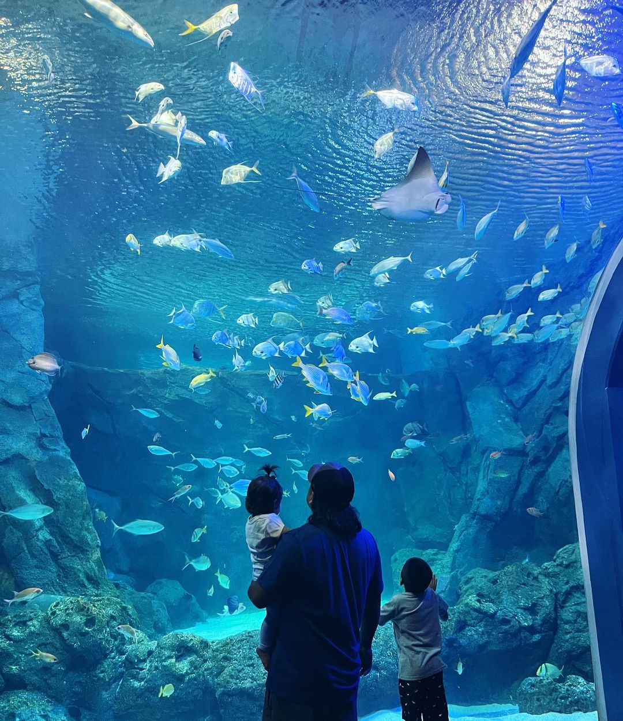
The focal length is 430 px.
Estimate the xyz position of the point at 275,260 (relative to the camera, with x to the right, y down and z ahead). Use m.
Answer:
(-0.94, -2.60, 11.23)

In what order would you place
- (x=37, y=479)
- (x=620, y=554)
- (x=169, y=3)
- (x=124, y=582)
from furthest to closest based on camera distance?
(x=124, y=582) → (x=37, y=479) → (x=169, y=3) → (x=620, y=554)

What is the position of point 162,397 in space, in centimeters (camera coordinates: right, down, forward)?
(-455, 115, 1321)

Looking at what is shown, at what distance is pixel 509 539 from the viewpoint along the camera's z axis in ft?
30.7

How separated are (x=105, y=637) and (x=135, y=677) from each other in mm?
773

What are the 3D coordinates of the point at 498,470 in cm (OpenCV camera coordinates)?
(422, 247, 972)

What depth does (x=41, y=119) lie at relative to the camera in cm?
663

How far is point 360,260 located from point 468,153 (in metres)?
4.60

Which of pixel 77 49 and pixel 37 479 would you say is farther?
pixel 37 479

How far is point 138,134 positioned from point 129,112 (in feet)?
1.53

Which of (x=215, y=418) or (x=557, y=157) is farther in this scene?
(x=215, y=418)

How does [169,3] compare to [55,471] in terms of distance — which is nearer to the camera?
[169,3]

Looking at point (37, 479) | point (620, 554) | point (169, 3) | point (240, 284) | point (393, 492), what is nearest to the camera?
point (620, 554)

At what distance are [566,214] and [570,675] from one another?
8.53m

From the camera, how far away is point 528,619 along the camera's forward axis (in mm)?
5965

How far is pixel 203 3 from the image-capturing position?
473 centimetres

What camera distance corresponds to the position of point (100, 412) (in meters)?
12.5

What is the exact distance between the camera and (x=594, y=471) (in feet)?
12.2

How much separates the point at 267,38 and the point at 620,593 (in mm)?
6697

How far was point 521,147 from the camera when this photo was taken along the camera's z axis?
7.11m

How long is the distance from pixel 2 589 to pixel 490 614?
6.98 metres

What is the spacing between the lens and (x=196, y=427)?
1413 centimetres

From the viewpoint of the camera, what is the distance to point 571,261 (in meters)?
11.3
